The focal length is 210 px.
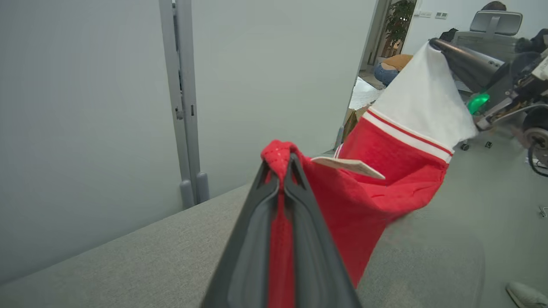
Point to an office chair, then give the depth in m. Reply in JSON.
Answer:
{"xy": [491, 24], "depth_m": 1.395}

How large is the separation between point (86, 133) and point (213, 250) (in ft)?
1.16

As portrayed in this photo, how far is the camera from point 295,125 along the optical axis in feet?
2.98

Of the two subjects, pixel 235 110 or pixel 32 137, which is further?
pixel 235 110

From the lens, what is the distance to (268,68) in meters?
0.70

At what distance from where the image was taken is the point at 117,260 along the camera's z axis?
1.065 ft

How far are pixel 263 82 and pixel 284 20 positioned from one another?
0.655ft

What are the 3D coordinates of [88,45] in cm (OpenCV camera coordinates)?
(-33.4, -19.6, 36.5)

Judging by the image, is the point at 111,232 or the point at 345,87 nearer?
the point at 111,232

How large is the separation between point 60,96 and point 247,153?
52.9 cm

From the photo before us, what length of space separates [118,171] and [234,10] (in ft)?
1.61

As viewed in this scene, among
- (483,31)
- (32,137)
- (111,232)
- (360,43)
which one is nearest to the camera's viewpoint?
(32,137)

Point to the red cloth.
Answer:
(280, 157)

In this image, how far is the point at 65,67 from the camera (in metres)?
0.36

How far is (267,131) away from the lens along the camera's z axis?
81.8cm

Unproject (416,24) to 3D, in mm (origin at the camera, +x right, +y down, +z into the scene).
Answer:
(2177, -1967, 3121)

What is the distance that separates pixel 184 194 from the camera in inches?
26.48

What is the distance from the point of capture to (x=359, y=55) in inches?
40.48

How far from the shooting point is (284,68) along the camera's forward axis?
746 millimetres
